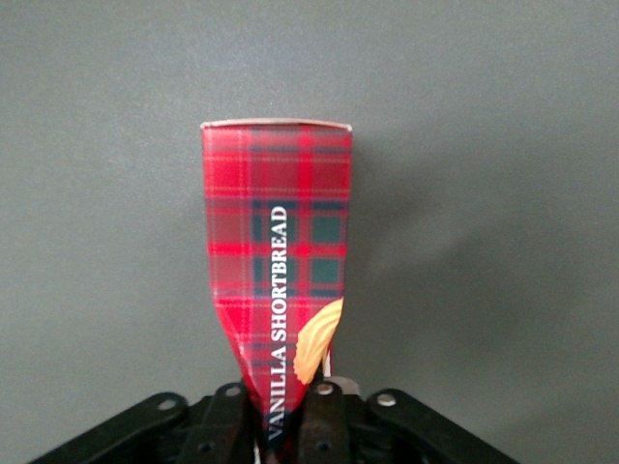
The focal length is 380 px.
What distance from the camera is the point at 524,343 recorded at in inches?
8.51

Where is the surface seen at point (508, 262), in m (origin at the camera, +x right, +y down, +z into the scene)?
(0.109, 0.014, 0.207)

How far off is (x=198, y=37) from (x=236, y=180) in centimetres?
12.8

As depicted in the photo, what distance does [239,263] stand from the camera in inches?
4.14

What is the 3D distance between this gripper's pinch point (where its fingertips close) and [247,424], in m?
0.055

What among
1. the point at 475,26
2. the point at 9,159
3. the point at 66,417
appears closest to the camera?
the point at 475,26

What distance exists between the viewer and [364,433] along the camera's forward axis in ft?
0.347

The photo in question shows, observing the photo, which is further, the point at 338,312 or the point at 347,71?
the point at 347,71

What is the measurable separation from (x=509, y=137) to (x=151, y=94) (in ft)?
0.615

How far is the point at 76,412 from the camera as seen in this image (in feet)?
0.774

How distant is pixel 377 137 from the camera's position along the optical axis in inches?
7.71

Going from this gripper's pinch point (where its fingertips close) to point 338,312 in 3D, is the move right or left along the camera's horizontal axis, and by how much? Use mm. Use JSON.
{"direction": "right", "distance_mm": 20}

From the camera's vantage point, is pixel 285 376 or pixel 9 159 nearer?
pixel 285 376

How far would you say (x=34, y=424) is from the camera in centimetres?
23.9

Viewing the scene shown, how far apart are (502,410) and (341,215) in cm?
19.7

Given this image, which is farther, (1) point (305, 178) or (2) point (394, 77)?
(2) point (394, 77)

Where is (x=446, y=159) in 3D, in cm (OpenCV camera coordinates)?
(7.1, -4.1, 19.7)

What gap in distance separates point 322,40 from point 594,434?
0.277 meters

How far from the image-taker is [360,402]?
11.7 centimetres

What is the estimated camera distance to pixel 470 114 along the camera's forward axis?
192mm

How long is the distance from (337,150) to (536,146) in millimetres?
147

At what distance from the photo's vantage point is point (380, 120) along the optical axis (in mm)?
194

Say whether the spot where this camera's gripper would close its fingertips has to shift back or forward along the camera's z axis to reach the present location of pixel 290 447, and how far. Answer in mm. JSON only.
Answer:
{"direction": "back", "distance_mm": 50}

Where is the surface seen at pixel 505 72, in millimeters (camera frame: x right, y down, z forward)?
(97, -82, 187)

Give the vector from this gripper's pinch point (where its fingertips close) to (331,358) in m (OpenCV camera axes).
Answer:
(0.023, 0.019, 0.058)

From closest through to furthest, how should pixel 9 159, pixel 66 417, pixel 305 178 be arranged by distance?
1. pixel 305 178
2. pixel 9 159
3. pixel 66 417

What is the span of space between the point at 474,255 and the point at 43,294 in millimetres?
250
